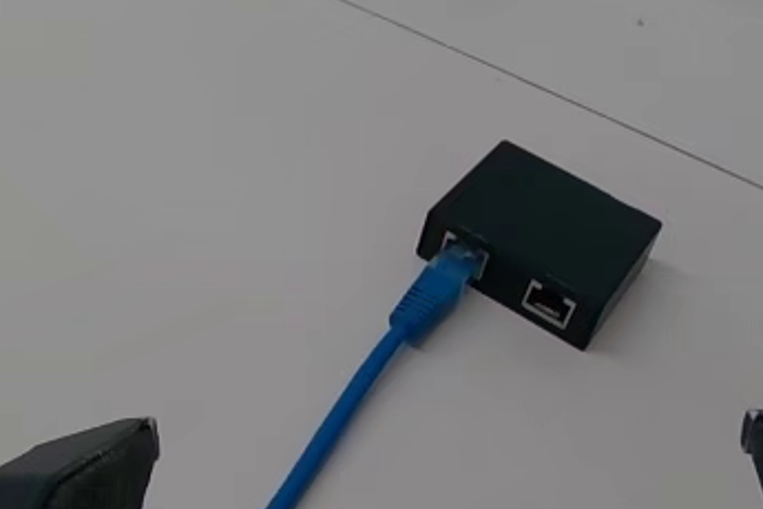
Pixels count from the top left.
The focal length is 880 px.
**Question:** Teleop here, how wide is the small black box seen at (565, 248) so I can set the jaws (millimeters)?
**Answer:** around 55 millimeters

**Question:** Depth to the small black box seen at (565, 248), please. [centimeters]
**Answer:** around 23.4 centimeters

